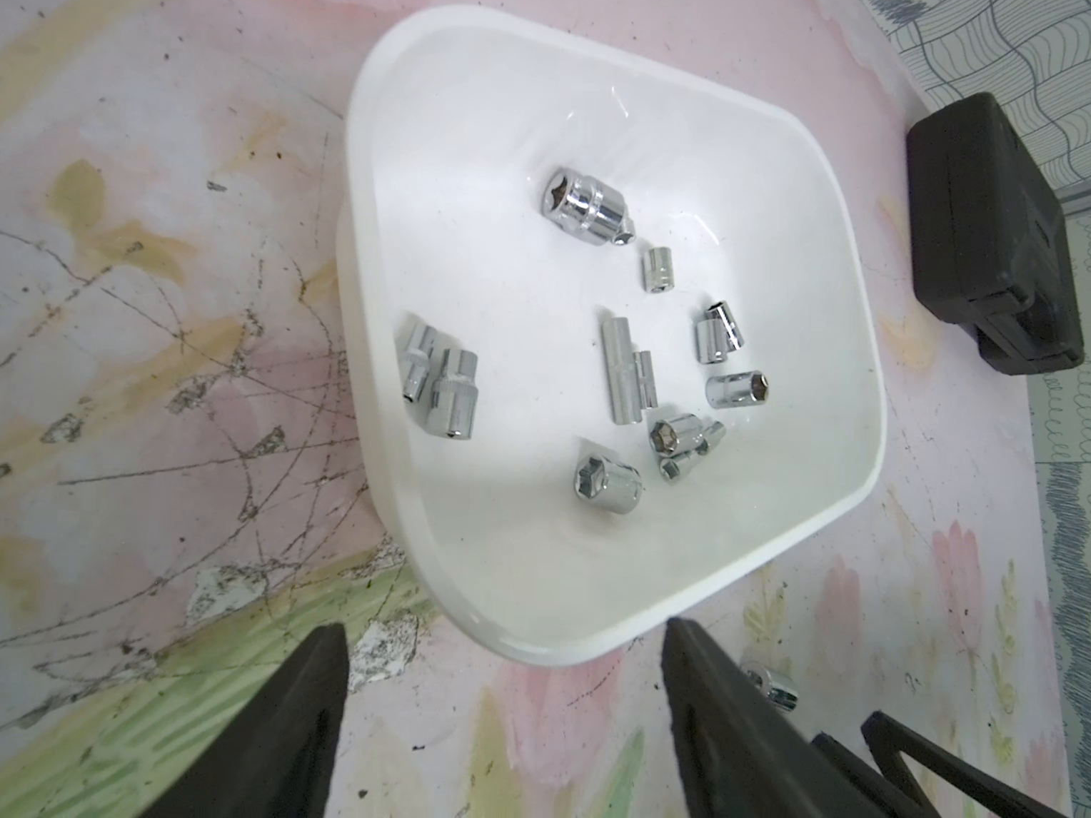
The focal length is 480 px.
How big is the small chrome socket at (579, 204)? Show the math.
Actual size ~ 4.8 cm
Edges: (545, 187), (635, 232)
Size in pixels = sqrt((635 - 545)**2 + (232 - 187)**2) = 101 px
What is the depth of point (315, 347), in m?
0.161
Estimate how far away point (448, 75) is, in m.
0.146
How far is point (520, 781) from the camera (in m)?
0.178
